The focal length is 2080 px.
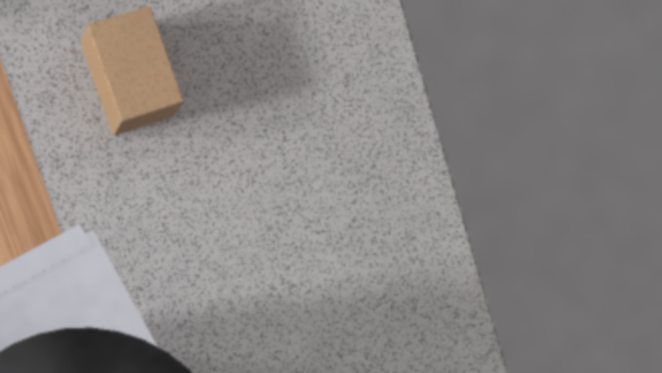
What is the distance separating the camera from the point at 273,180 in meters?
1.47

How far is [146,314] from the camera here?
1.44 metres

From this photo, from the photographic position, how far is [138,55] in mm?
1400

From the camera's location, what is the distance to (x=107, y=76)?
1.39 m

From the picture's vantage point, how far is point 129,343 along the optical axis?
58.5 centimetres

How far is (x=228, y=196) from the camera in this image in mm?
1459

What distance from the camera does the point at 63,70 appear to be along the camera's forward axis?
144.8cm

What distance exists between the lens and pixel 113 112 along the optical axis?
55.51 inches
